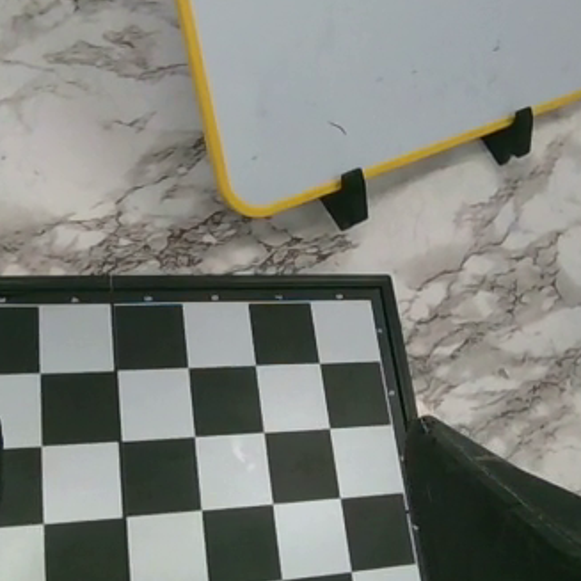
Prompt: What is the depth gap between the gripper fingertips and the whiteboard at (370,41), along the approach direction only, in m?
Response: Around 0.291m to go.

